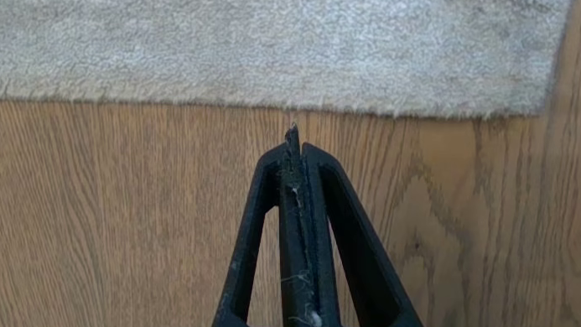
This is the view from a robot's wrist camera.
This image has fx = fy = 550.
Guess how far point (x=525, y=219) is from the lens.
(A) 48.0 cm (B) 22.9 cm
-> A
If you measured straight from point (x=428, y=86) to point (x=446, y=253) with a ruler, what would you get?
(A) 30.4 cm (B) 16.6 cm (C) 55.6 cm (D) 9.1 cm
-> B
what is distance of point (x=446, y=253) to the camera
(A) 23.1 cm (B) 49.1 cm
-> B
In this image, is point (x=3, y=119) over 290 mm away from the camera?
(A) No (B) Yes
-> B
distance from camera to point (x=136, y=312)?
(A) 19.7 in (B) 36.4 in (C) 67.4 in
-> A
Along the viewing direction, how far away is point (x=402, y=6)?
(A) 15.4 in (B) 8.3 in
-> A
